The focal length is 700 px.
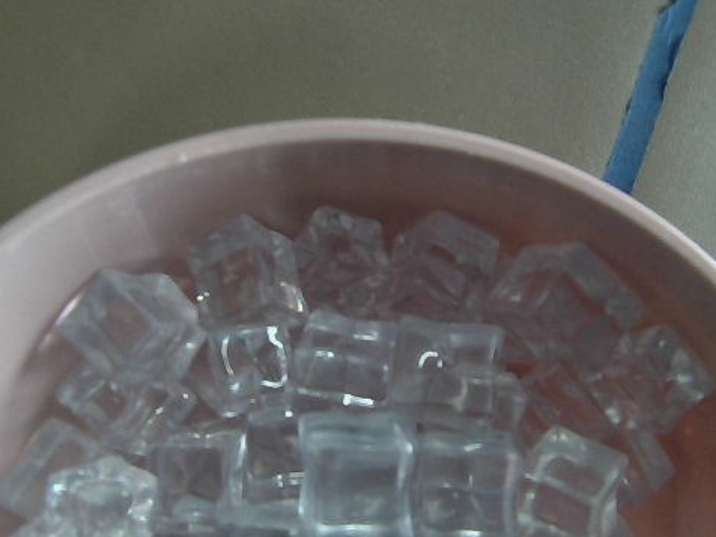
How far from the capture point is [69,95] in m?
0.213

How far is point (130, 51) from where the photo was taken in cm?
21.2

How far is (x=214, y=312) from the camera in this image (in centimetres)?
16.9

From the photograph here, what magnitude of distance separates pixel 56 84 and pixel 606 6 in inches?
6.67

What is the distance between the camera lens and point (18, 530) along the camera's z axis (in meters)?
0.169

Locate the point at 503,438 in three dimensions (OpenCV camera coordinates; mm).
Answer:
(35, 41, 167)

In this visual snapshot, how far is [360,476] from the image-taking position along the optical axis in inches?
6.19

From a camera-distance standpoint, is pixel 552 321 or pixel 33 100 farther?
pixel 33 100

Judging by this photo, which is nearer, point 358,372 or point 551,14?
point 358,372

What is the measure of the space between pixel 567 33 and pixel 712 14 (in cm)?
4.6

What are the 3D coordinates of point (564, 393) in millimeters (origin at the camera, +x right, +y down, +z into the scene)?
(51, 31, 169)

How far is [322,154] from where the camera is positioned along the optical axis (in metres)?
0.128

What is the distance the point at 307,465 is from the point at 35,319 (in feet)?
0.223

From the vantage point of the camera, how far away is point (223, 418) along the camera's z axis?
0.564ft

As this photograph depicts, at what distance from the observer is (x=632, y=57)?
217 millimetres

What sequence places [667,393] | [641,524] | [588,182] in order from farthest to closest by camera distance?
[641,524], [667,393], [588,182]

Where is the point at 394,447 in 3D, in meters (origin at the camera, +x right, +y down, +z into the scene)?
(0.008, 0.041, 0.157)

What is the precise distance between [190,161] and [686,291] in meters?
0.096

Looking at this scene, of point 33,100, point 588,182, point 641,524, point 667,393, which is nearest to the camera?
point 588,182

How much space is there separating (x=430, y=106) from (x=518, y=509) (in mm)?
120

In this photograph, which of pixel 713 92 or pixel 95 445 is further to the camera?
pixel 713 92

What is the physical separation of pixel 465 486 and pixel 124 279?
0.093m

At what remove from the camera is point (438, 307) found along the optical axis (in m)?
0.171
